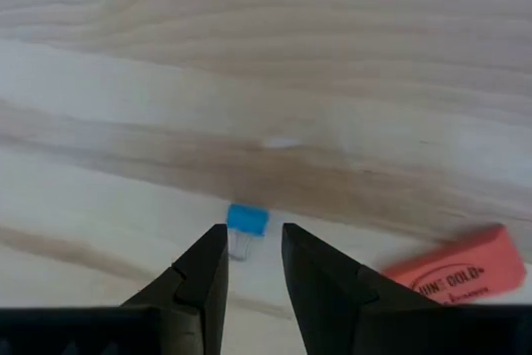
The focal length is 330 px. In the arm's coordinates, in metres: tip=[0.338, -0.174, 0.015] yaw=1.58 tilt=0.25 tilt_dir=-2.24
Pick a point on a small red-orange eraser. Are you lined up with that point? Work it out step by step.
Small red-orange eraser: at (474, 269)
Where the gripper would land: (257, 217)
Error right in the image: about 0.077 m
Error up in the image: about -0.014 m
Image right, in the arm's axes = (cos(yaw), sin(yaw)) = (cos(1.58), sin(1.58)) = (-0.009, 1.000)
Image up, in the arm's axes = (-sin(yaw), cos(yaw)) = (-1.000, -0.009)
Move = error right * image right + error up * image up = 0.077 * (-0.009, 1.000) + (-0.014) * (-1.000, -0.009) = (0.013, 0.077) m
Target = tip + move = (0.338, -0.174) + (0.013, 0.077) = (0.351, -0.097) m
Length of the move = sqrt(0.013^2 + 0.077^2) = 0.078 m
Lined up (within 0.02 m)? 0.078 >= 0.02, so no
